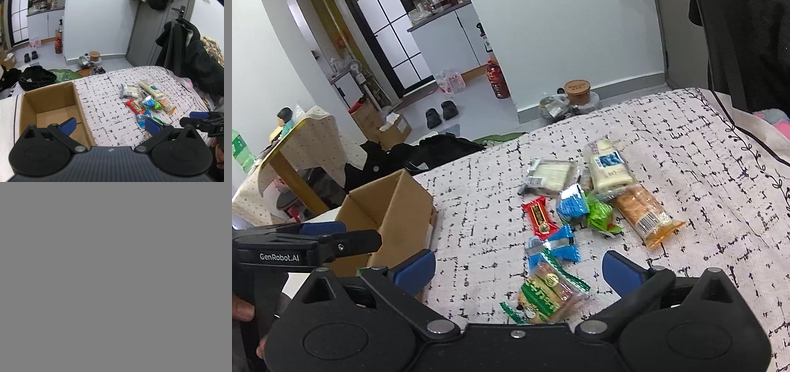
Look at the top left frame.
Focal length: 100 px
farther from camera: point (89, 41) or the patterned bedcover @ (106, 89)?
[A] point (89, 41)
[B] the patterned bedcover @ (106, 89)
[A] point (89, 41)
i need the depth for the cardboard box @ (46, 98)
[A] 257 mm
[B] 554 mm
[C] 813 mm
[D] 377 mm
[A] 257 mm
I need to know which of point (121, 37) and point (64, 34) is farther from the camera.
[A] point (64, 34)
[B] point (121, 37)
[B] point (121, 37)
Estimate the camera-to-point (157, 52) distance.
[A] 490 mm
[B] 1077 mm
[B] 1077 mm
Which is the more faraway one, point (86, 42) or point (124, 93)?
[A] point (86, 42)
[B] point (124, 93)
[A] point (86, 42)
